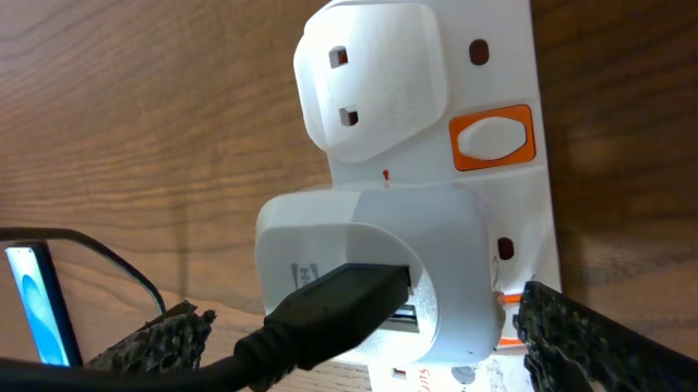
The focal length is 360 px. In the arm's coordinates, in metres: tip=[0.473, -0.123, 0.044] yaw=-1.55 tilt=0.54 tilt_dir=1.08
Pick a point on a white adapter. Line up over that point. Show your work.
White adapter: at (416, 66)
Going straight down, the gripper lands at: (409, 260)
Offset right in the picture ~ 0.010 m
Offset up in the picture ~ 0.069 m
Picture right, in the arm's axes = (cos(yaw), sin(yaw)) = (cos(-1.55), sin(-1.55)) = (0.021, -1.000)
Picture up, in the arm's axes = (-sin(yaw), cos(yaw)) = (1.000, 0.021)
Move = offset right * picture right + offset up * picture up = 0.010 * (0.021, -1.000) + 0.069 * (1.000, 0.021) = (0.069, -0.009) m
Goal = tip + move = (0.473, -0.123) + (0.069, -0.009) = (0.542, -0.132) m
Distance to move = sqrt(0.069**2 + (-0.009)**2) = 0.070 m
Lined up already (within 0.02 m)? 0.070 >= 0.02, so no
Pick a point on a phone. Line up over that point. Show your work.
Phone: at (27, 254)
Going straight down, the gripper lands at: (409, 260)
Offset right in the picture ~ -0.346 m
Offset up in the picture ~ -0.057 m
Picture right, in the arm's axes = (cos(yaw), sin(yaw)) = (cos(-1.55), sin(-1.55)) = (0.021, -1.000)
Picture up, in the arm's axes = (-sin(yaw), cos(yaw)) = (1.000, 0.021)
Move = offset right * picture right + offset up * picture up = -0.346 * (0.021, -1.000) + (-0.057) * (1.000, 0.021) = (-0.064, 0.345) m
Goal = tip + move = (0.473, -0.123) + (-0.064, 0.345) = (0.409, 0.222) m
Distance to move = sqrt((-0.064)**2 + 0.345**2) = 0.351 m
Lined up already (within 0.02 m)? 0.351 >= 0.02, so no
